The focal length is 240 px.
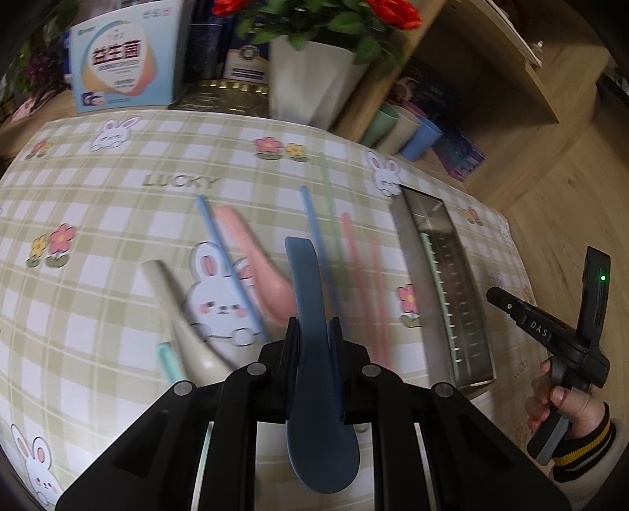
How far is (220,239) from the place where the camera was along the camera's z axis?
22.3cm

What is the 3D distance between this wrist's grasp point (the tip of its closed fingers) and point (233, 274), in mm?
108

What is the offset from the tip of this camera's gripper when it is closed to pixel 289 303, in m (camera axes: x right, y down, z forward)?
(-0.020, 0.001, 0.072)

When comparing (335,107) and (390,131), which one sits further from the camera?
(390,131)

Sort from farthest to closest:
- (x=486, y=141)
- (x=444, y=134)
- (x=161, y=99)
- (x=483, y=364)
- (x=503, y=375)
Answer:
1. (x=444, y=134)
2. (x=486, y=141)
3. (x=161, y=99)
4. (x=503, y=375)
5. (x=483, y=364)

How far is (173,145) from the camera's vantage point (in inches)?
10.35

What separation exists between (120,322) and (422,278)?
308mm

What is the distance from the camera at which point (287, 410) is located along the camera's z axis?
67 millimetres

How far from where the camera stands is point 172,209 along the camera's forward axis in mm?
219

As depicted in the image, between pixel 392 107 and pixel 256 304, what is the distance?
0.44 meters

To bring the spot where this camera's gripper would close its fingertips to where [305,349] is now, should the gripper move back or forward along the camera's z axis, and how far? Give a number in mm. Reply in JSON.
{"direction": "back", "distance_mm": 19}

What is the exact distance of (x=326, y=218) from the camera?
28.3 centimetres

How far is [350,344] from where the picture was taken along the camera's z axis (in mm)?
98

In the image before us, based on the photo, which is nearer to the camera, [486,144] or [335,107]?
[335,107]

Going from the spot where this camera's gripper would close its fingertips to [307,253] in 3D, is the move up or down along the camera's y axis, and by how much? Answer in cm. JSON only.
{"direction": "up", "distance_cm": 3.9}

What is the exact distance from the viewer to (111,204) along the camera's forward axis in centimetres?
19.3

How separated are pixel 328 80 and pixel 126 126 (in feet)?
1.07

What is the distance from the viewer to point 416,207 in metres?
0.34

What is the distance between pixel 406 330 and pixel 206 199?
262 mm

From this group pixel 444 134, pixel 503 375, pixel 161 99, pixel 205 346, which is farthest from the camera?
pixel 444 134

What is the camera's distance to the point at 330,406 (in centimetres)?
10.2

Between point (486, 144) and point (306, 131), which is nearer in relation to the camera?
point (306, 131)

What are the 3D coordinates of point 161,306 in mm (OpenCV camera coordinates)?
(-127, 38, 173)

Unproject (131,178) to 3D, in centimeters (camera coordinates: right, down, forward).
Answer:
(-21.6, -9.9, 21.7)

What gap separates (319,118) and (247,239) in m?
0.29

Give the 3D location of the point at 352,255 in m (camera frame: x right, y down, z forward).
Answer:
(0.044, -0.006, 0.268)

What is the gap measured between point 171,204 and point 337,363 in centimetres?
23.2
